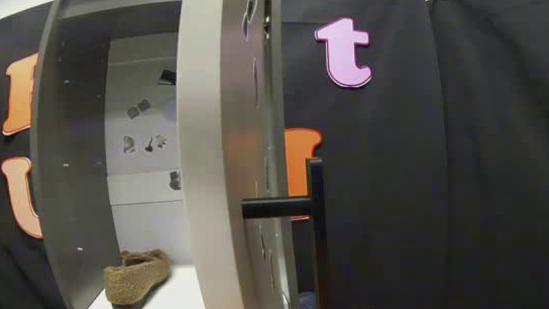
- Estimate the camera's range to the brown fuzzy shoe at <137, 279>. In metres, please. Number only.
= 0.456
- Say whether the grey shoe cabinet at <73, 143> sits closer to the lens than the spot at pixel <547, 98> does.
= Yes.
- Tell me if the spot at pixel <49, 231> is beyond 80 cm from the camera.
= No.
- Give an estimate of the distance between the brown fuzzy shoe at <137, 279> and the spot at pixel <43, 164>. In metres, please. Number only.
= 0.248
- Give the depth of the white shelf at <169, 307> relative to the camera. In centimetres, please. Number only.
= 46.0
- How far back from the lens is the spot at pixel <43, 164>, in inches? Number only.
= 15.9
